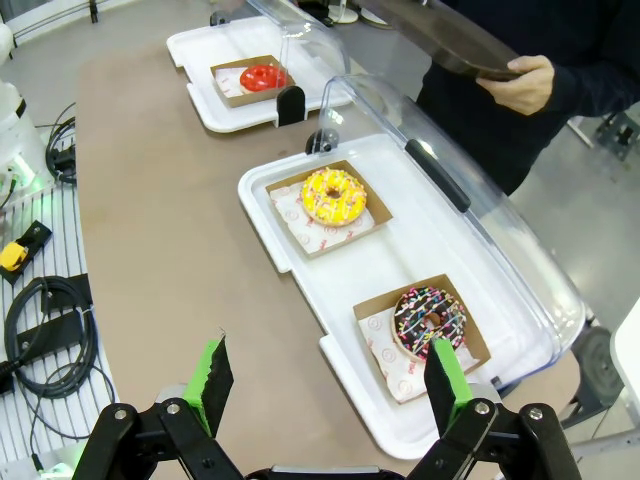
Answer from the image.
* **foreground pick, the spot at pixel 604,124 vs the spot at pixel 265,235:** spot at pixel 265,235
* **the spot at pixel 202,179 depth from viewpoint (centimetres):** 55.2
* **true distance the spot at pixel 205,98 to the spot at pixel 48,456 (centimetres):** 71.4
